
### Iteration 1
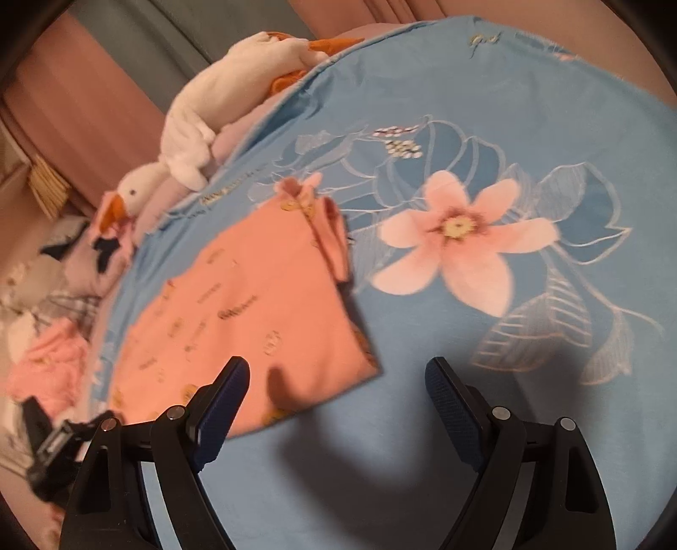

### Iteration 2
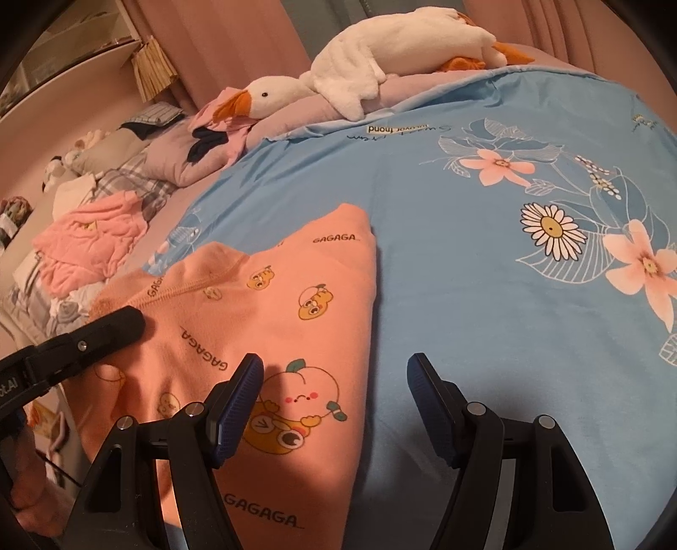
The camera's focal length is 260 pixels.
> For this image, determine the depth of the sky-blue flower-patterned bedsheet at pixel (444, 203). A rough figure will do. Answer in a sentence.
Seen from the camera, the sky-blue flower-patterned bedsheet at pixel (444, 203) lies at a depth of 9 inches.
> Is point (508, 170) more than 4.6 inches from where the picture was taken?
Yes.
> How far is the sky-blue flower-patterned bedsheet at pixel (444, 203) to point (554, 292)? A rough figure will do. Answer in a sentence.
The straight-line distance between the sky-blue flower-patterned bedsheet at pixel (444, 203) and point (554, 292) is 5 inches.
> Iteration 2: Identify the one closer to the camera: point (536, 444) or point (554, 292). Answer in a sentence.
Between point (536, 444) and point (554, 292), the one that comes first in depth is point (536, 444).
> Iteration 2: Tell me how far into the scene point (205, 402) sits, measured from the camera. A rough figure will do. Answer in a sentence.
The z-distance from the camera to point (205, 402) is 3 inches.
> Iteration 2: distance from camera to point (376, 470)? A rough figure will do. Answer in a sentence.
From the lens, point (376, 470) is about 4 inches away.
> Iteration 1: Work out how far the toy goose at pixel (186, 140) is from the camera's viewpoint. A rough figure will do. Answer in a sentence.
The distance between the lens and the toy goose at pixel (186, 140) is 18 inches.
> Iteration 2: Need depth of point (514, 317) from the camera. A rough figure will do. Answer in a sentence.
From the lens, point (514, 317) is about 5 inches away.
